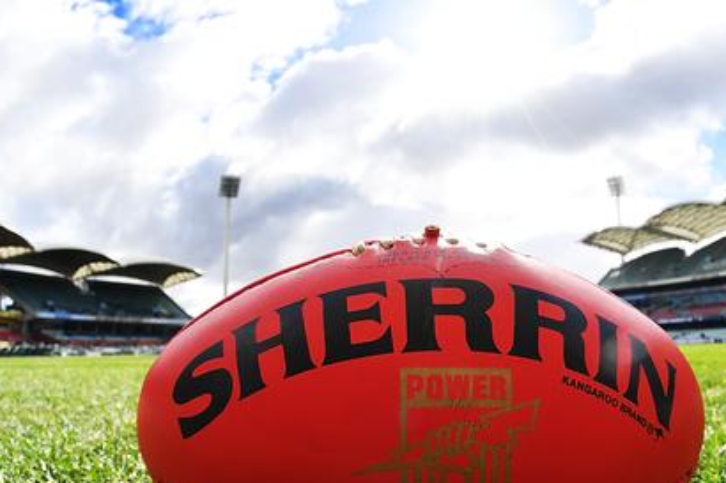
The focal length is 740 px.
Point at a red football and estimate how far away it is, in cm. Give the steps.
Location: (420, 423)
Edges: (139, 429), (702, 423)
Size in the image = √((702 − 139)² + (429 − 423)²) = 563 px
Physical size ≈ 27.5 cm
Distance = focal length × physical size ÷ size in the image = 740 × 27.5 ÷ 563 = 36.1 cm
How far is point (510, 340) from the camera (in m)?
0.363
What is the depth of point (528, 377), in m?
0.362
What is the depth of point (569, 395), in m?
0.362
